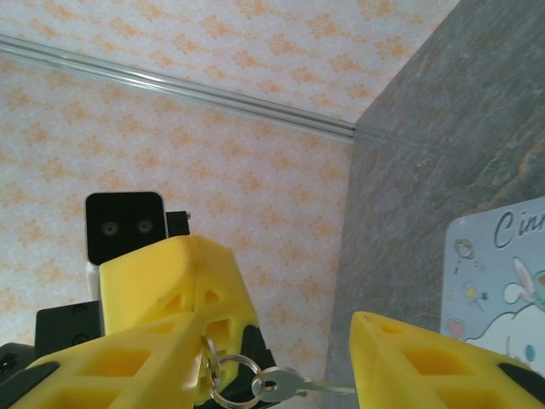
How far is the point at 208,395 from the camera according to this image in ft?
0.392

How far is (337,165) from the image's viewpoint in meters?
0.842

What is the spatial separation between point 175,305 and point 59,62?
2.910 feet

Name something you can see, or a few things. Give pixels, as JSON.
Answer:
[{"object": "key", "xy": [274, 386]}]

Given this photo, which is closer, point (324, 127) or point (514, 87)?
point (514, 87)

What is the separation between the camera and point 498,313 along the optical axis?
0.193m

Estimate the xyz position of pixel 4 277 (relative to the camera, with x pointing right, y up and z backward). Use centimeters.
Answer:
(-55.4, -15.4, -67.3)

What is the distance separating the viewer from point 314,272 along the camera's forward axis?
773mm

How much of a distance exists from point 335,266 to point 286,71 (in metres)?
0.451

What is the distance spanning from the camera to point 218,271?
108mm

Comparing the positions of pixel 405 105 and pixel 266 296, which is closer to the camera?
pixel 405 105

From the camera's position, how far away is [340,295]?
654 millimetres

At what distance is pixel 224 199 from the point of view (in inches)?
30.62

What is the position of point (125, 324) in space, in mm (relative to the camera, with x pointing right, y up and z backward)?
(-45, -37, -99)

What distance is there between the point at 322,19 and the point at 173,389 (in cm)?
59.2

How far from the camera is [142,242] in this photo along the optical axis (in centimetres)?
18.5

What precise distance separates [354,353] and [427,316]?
0.335 metres

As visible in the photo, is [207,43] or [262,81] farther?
[262,81]
